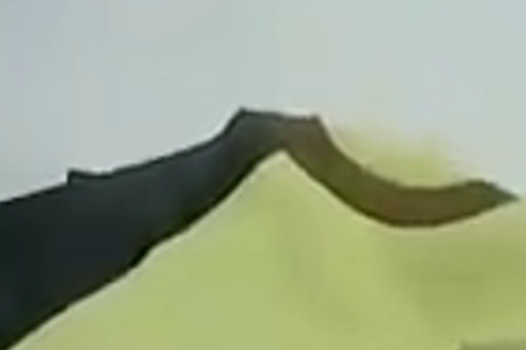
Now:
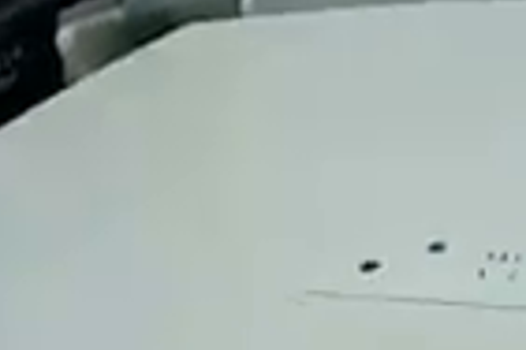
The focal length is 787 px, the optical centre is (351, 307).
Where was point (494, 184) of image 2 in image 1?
out of view
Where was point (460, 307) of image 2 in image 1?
out of view
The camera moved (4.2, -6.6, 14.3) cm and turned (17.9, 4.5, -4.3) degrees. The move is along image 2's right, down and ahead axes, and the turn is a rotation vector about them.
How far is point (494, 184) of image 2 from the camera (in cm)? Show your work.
Same point in image 1: out of view, so can't triangulate
Depth ≈ 42.3 cm
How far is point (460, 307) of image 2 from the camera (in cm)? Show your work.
Same point in image 1: out of view, so can't triangulate
Depth ≈ 32.8 cm
